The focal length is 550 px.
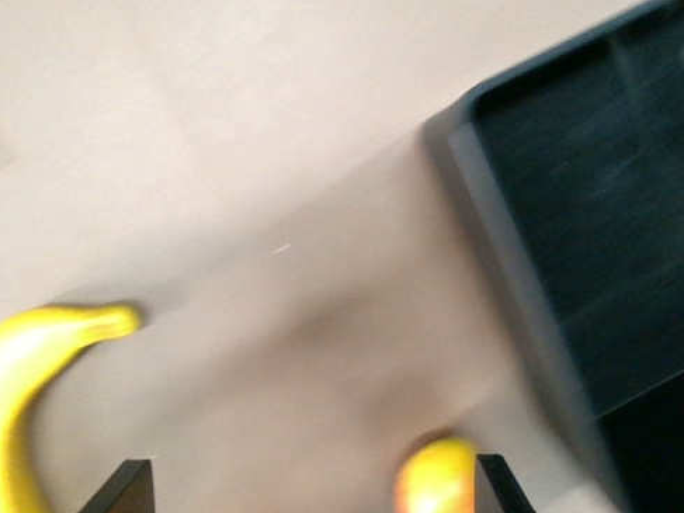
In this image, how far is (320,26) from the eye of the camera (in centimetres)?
29.0

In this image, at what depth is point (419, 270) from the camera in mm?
320

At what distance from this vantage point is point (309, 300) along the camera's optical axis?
0.314m

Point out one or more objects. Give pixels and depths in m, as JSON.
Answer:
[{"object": "elongated red-yellow mango-like fruit", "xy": [438, 510], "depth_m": 0.300}]

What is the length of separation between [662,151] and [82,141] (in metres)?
0.332

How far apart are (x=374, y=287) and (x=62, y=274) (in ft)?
0.563

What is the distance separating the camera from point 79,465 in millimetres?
315

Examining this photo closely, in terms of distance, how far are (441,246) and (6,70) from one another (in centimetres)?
24.7

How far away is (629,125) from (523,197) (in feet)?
0.255

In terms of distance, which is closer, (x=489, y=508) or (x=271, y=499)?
(x=489, y=508)

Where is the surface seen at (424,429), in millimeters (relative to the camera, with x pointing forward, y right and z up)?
(338, 52, -108)

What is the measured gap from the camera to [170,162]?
292 millimetres

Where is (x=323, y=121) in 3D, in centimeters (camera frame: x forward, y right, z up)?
(29.9, -1.0, 7.4)

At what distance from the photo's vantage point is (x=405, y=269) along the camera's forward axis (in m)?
0.318

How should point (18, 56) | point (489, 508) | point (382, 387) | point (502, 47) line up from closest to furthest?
point (489, 508) < point (18, 56) < point (502, 47) < point (382, 387)

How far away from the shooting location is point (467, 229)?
0.319 m

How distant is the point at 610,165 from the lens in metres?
0.323
